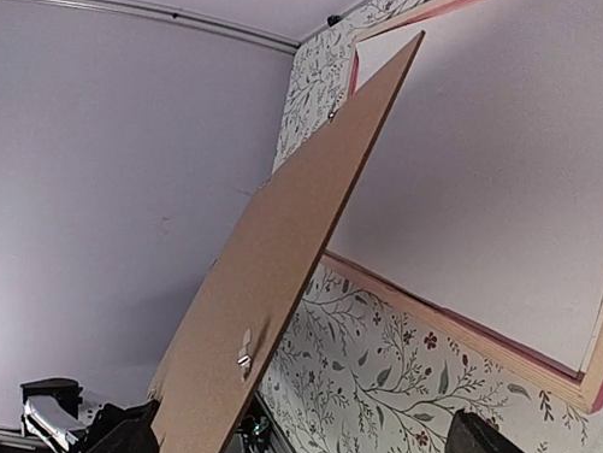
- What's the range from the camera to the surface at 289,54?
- 0.907m
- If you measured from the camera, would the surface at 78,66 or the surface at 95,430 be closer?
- The surface at 95,430
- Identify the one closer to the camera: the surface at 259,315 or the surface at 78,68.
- The surface at 259,315
